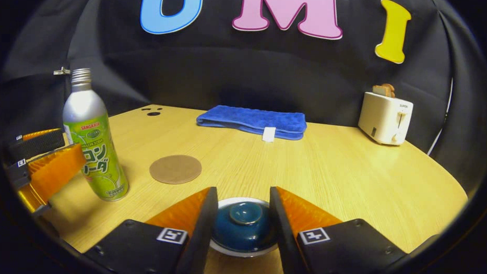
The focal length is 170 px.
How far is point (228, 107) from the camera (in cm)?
68.9
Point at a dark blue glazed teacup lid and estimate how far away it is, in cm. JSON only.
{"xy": [245, 234], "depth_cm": 9.3}
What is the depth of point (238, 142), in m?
0.443
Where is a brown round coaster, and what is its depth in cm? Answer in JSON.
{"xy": [177, 168], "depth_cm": 28.1}
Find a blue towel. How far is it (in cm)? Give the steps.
Location: (249, 120)
Endpoints: (198, 116), (306, 127)
Span in pixels = sqrt((306 - 198)^2 + (127 - 116)^2) = 109 px
True span: about 37.2 cm
Depth = focal length * true span / span in pixels = 170 * 37.2 / 109 = 58.0 cm
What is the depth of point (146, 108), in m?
0.734
